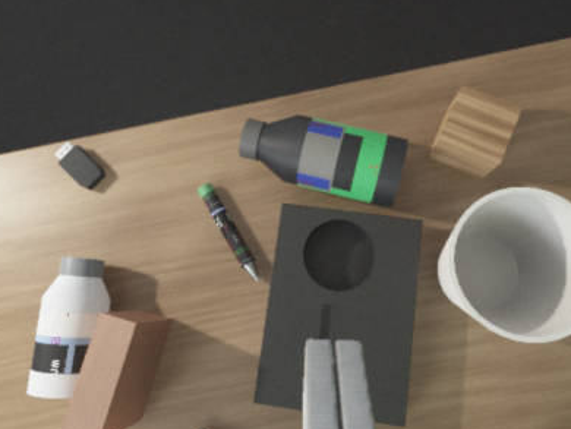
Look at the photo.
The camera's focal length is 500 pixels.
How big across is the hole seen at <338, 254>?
Around 0.05 meters
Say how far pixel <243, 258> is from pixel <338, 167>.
Around 0.10 meters
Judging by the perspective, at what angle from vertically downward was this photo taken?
Around 11 degrees
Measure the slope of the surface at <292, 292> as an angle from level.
Around 0 degrees
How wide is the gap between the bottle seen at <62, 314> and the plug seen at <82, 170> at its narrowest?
Around 0.06 meters
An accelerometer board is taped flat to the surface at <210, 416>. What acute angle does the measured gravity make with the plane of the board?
Around 90 degrees
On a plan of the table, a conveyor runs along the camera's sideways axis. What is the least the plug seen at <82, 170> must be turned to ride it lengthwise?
Around 43 degrees
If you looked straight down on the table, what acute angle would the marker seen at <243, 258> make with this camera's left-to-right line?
Around 59 degrees
